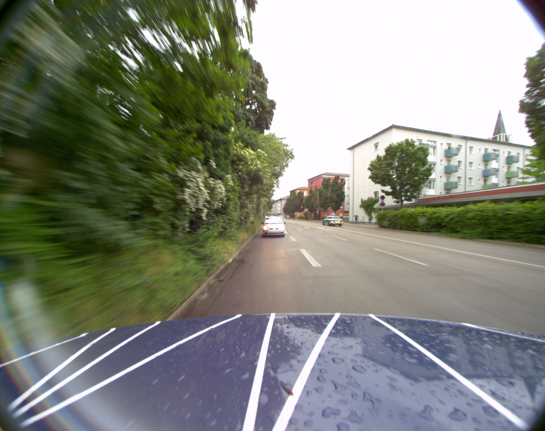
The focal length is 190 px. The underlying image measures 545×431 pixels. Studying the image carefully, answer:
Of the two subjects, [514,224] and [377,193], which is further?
[377,193]

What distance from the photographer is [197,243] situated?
5583mm

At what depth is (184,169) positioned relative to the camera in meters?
5.37

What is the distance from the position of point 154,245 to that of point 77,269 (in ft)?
4.68

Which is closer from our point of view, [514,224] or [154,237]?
[154,237]

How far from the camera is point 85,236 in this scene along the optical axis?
2.45 metres

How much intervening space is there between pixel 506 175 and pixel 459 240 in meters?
40.4

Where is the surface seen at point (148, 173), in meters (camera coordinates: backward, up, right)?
(-3.95, 0.90, -2.57)

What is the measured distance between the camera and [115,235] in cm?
297

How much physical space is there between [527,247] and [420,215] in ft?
25.8

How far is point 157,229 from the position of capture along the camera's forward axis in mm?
3785

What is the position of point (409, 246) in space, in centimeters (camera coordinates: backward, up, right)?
(-960, -146, 683)

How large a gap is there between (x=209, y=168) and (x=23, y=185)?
377 centimetres

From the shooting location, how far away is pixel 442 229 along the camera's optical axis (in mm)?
16311

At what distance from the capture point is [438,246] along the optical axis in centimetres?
978

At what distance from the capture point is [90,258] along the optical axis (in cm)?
227

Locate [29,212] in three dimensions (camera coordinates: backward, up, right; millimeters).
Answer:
(-2310, 63, -2950)

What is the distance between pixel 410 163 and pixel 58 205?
2548 centimetres

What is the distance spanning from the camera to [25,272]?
5.57ft

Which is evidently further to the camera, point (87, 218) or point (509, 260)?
point (509, 260)

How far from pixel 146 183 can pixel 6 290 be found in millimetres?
2751

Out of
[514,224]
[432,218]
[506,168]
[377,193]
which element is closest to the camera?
[514,224]

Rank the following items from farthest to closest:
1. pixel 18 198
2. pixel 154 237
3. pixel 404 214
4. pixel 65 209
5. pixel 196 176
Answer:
pixel 404 214
pixel 196 176
pixel 154 237
pixel 65 209
pixel 18 198
